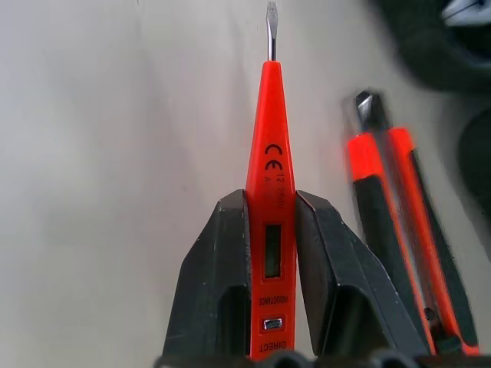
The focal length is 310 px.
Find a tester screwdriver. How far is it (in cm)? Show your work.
Location: (270, 199)
Edges: (246, 180), (294, 180)
Span in the image = 294 - 246 = 48 px
Real span ≈ 1.4 cm
Depth = focal length × real span / span in the image = 310 × 1.4 / 48 = 9.0 cm
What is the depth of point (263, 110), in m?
0.091
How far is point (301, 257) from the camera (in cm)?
8.5
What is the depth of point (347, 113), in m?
0.139
